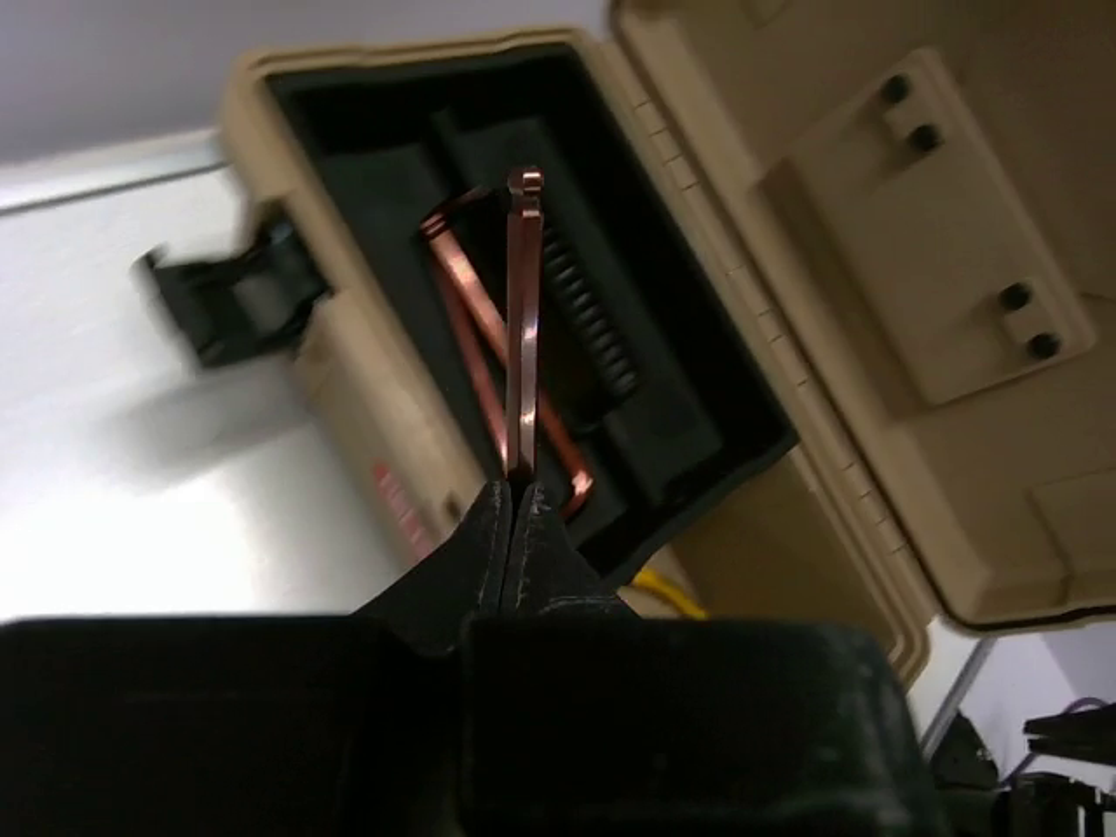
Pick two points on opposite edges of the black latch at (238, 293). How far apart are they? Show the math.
Actual size: about 6.2 cm
Edge pixels: (172, 314), (317, 270)
Apparent size = sqrt((317 - 172)^2 + (314 - 270)^2) = 152 px
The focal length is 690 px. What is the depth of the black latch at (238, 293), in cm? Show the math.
Distance = focal length * actual size / apparent size = 690 * 6.2 / 152 = 28.1 cm
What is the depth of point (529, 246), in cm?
12.2
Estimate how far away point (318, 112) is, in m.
0.325
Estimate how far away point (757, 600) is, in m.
0.490
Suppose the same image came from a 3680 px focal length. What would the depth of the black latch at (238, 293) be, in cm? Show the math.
Distance = focal length * actual size / apparent size = 3680 * 6.2 / 152 = 150.1 cm
